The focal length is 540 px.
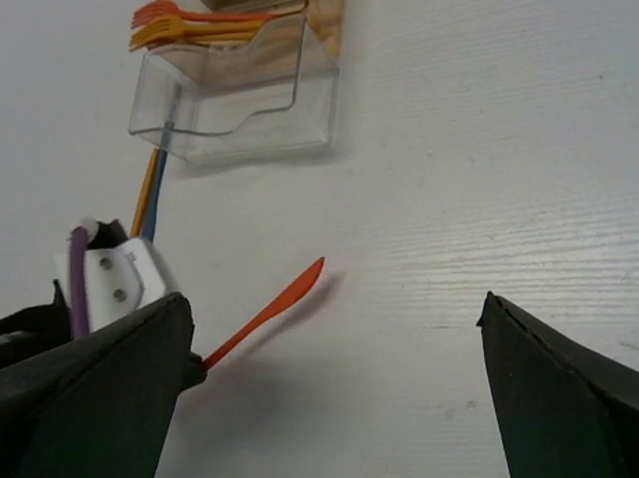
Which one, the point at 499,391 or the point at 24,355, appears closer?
the point at 499,391

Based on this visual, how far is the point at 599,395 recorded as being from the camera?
78mm

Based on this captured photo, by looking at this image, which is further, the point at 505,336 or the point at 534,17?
the point at 534,17

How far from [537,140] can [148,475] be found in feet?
1.069

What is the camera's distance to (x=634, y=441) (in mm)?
66

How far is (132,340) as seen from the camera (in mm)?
114

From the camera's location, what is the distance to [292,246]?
0.429 m

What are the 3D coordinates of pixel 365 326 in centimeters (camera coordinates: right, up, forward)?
(3.3, -6.2, 38.0)

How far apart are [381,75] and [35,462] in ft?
1.322

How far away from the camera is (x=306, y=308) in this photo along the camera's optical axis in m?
0.407

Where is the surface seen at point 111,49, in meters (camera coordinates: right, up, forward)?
(-0.228, 0.209, 0.614)

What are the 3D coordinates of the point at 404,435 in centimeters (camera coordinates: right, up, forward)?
(5.5, -12.8, 34.6)

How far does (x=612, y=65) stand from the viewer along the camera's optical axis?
0.351m

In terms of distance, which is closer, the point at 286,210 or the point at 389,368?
the point at 389,368

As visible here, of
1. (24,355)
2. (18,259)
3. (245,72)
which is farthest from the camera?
(18,259)

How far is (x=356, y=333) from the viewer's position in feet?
1.253

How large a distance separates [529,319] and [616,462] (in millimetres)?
51

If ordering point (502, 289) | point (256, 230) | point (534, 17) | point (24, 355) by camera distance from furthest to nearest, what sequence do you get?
1. point (256, 230)
2. point (534, 17)
3. point (502, 289)
4. point (24, 355)

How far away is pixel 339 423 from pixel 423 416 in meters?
0.060

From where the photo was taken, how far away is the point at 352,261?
15.75 inches

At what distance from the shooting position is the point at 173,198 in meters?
0.504

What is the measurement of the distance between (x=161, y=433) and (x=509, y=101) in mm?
335

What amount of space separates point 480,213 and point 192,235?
24.9 cm
